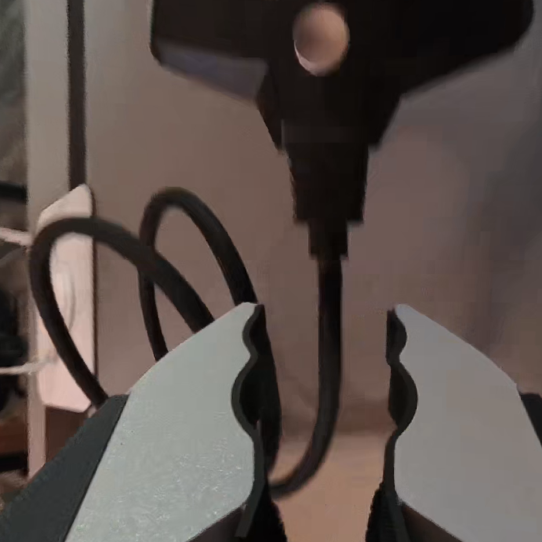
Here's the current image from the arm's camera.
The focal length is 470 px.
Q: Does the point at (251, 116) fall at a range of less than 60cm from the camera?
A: yes
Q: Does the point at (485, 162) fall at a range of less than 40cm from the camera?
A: yes
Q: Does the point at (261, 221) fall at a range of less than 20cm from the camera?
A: no
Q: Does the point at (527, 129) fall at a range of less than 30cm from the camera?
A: yes
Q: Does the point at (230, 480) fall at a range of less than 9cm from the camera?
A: yes
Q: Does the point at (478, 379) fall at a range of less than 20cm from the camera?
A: yes
